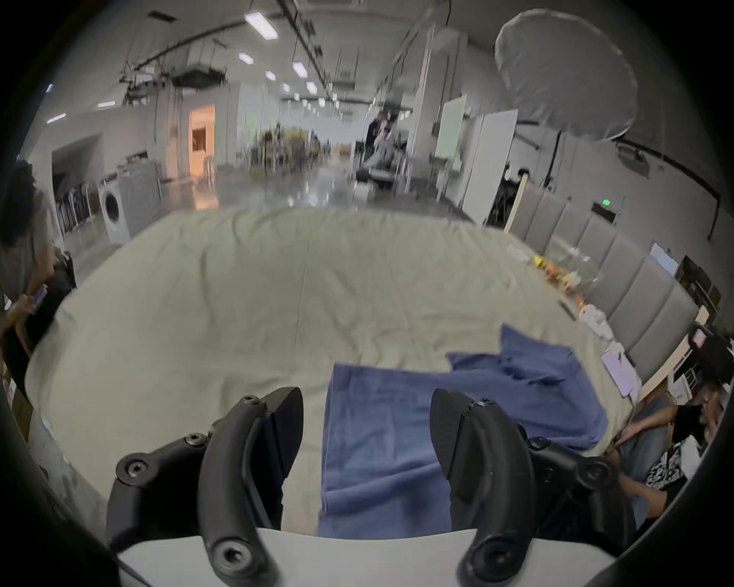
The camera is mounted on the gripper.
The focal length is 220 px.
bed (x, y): 247,300
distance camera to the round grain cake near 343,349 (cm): No round grain cake in this image.
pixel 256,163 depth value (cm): 494.7
